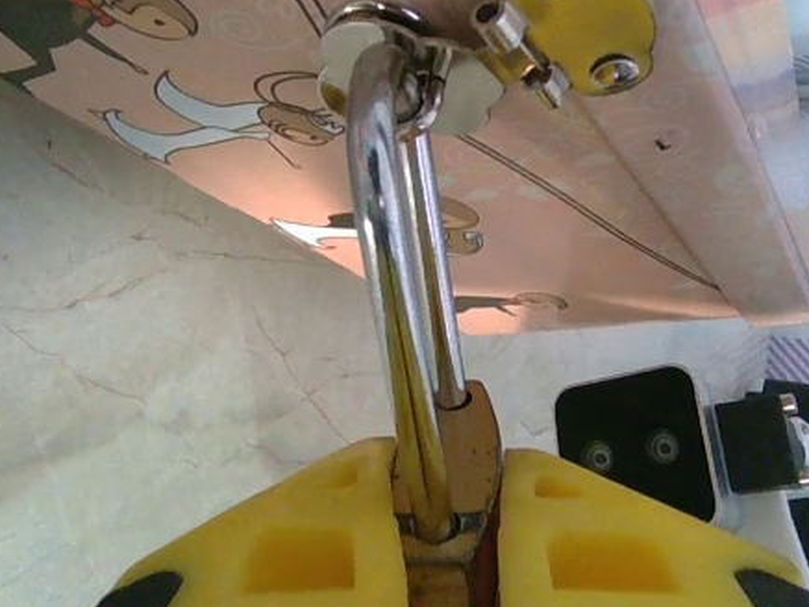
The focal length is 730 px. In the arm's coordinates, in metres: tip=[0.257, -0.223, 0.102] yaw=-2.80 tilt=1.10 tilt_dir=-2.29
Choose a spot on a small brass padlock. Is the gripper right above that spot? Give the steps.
Small brass padlock: pixel (474, 445)
Where the gripper would land: (74, 409)
Error right in the picture ~ -0.013 m (measured parallel to the ground, though from here the point appears right of the landing spot)
Error up in the picture ~ 0.012 m (measured parallel to the ground, though from here the point appears below the landing spot)
Picture right, in the arm's axes = (cos(yaw), sin(yaw)) = (cos(-2.80), sin(-2.80)) = (-0.942, -0.335)
Picture up, in the arm's axes = (-sin(yaw), cos(yaw)) = (0.335, -0.942)
Move = error right * picture right + error up * picture up = -0.013 * (-0.942, -0.335) + 0.012 * (0.335, -0.942) = (0.016, -0.007) m
Goal = tip + move = (0.257, -0.223) + (0.016, -0.007) = (0.273, -0.230) m
Length of the move = sqrt(0.016**2 + (-0.007)**2) = 0.017 m
Lined up (within 0.02 m)? 0.017 < 0.02, so yes
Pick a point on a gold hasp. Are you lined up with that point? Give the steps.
Gold hasp: pixel (582, 15)
Where the gripper would land: (74, 409)
Error right in the picture ~ -0.018 m (measured parallel to the ground, though from here the point appears right of the landing spot)
Error up in the picture ~ 0.054 m
Picture right, in the arm's axes = (cos(yaw), sin(yaw)) = (cos(-2.80), sin(-2.80)) = (-0.942, -0.335)
Picture up, in the arm's axes = (-sin(yaw), cos(yaw)) = (0.335, -0.942)
Move = error right * picture right + error up * picture up = -0.018 * (-0.942, -0.335) + 0.054 * (0.335, -0.942) = (0.035, -0.045) m
Goal = tip + move = (0.257, -0.223) + (0.035, -0.045) = (0.292, -0.268) m
Length of the move = sqrt(0.035**2 + (-0.045)**2) = 0.057 m
Lined up (within 0.02 m)? 0.057 >= 0.02, so no
